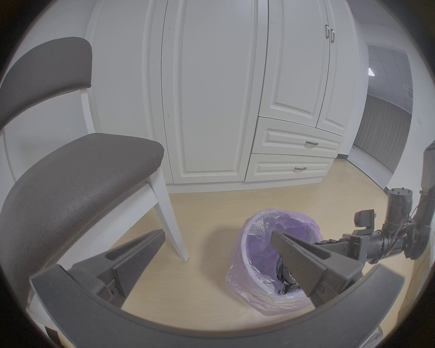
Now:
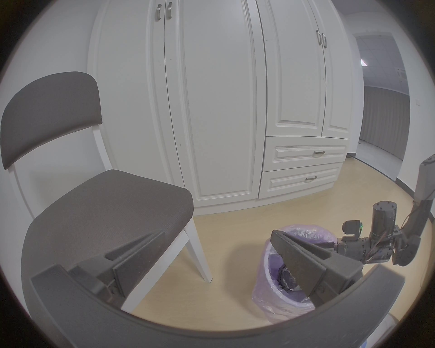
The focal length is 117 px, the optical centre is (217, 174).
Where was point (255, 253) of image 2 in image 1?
[235, 236]
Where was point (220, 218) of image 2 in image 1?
[204, 198]
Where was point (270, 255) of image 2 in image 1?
[249, 236]
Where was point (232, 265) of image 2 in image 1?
[210, 246]
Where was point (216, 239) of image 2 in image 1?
[197, 218]
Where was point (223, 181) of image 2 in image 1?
[210, 158]
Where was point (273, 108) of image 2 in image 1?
[269, 88]
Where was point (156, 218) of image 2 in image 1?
[116, 163]
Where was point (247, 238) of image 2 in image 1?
[229, 220]
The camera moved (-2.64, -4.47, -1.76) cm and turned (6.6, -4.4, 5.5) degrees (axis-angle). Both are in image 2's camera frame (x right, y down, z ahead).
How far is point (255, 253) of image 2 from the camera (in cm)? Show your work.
In image 1: (235, 236)
Lens distortion: too large to triangulate
Depth ≈ 45.8 cm
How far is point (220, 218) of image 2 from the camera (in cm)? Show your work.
In image 1: (204, 198)
Lens distortion: small
With the camera's turn undone = (204, 198) rotated by (-6.6, 4.4, -5.5) degrees = (216, 213)
Disparity in y = 213 − 218 = -5 px, too small to triangulate
Depth ≈ 66.8 cm
